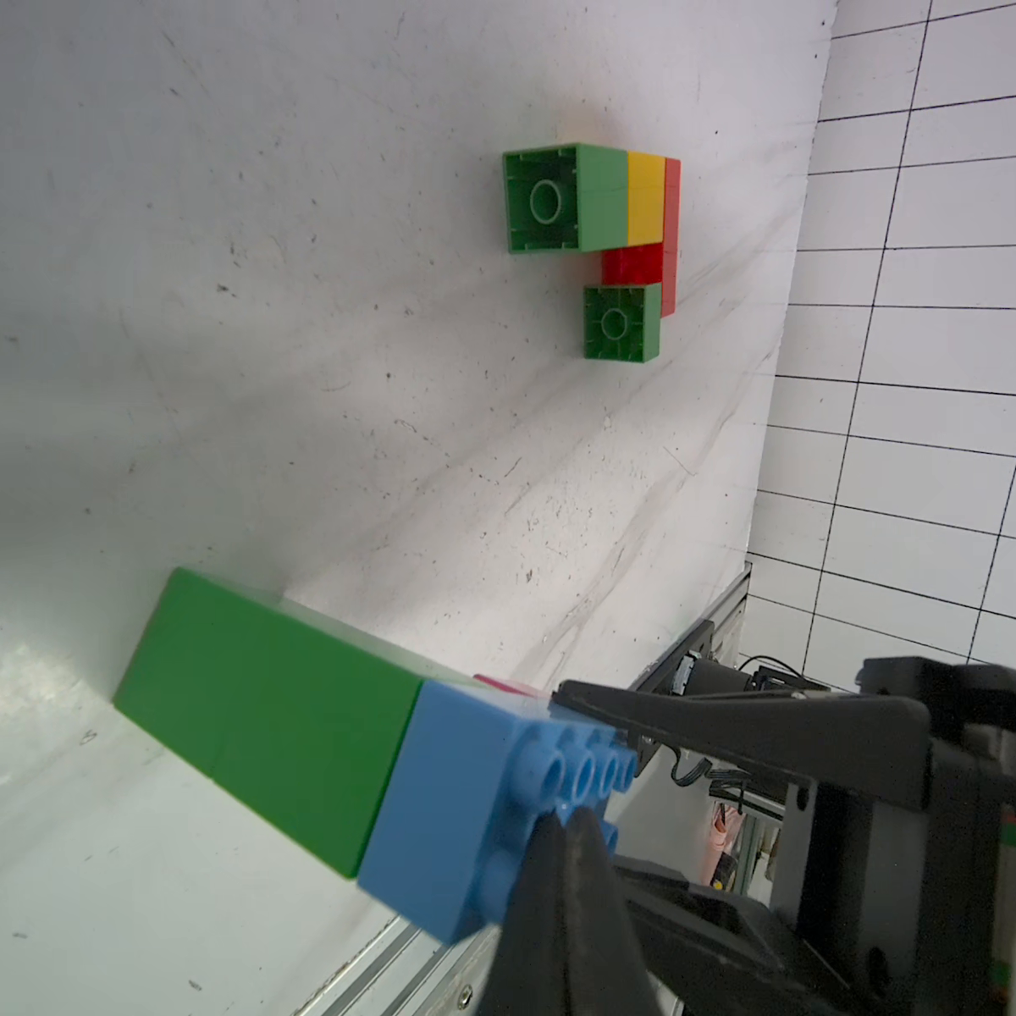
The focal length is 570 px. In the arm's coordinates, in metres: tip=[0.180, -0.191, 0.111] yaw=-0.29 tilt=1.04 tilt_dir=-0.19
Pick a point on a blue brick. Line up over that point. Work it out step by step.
Blue brick: at (457, 819)
Spot straight below the gripper: (204, 649)
Offset right in the picture: about -0.011 m, after correcting for the viewing angle (in raw pixels, the point is right of the landing spot)
Offset up in the picture: about 0.009 m, after correcting for the viewing angle (in raw pixels, the point is below the landing spot)
Picture right, in the arm's axes = (cos(yaw), sin(yaw)) = (cos(-0.29), sin(-0.29)) = (0.958, -0.286)
Picture up, in the arm's axes = (-sin(yaw), cos(yaw)) = (0.286, 0.958)
Move = offset right * picture right + offset up * picture up = -0.011 * (0.958, -0.286) + 0.009 * (0.286, 0.958) = (-0.008, 0.012) m
Target = tip + move = (0.180, -0.191) + (-0.008, 0.012) = (0.172, -0.179) m
Distance to move = sqrt((-0.008)^2 + 0.012^2) = 0.014 m
Lined up already (within 0.02 m)? 0.014 < 0.02, so yes
